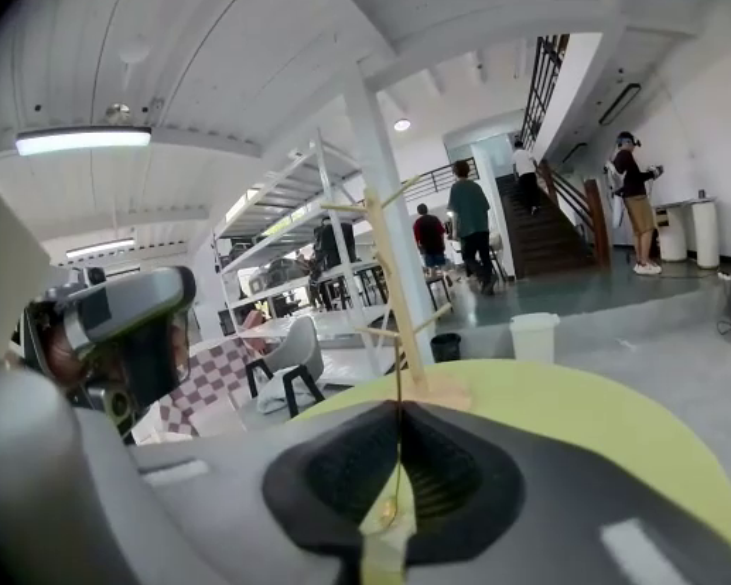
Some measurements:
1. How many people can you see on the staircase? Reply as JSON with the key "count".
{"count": 1}
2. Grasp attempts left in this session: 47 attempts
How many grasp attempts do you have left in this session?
47 attempts
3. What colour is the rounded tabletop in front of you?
The tabletop is yellow-green.
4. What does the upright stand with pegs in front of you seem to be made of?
Light-coloured wood
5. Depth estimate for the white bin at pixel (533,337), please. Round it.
114 centimetres
